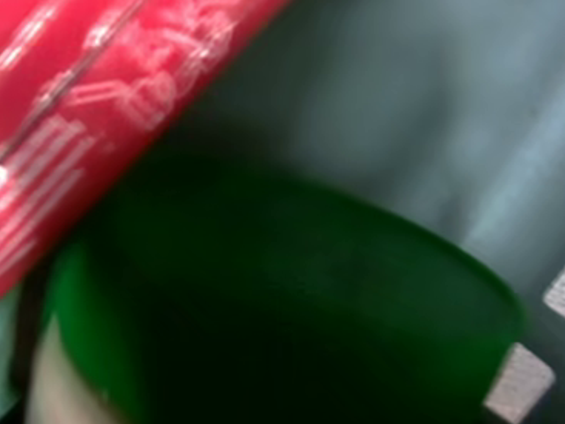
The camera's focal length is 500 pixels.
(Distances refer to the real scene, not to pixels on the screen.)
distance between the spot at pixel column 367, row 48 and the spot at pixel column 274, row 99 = 2.4 cm
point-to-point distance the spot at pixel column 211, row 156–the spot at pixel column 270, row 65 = 2.4 cm
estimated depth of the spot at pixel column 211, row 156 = 11.7 cm
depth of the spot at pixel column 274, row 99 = 11.5 cm
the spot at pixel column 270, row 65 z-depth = 11.3 cm
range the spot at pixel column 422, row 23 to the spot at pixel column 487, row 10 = 1.6 cm
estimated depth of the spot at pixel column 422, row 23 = 11.9 cm
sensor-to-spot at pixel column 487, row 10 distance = 12.1 cm
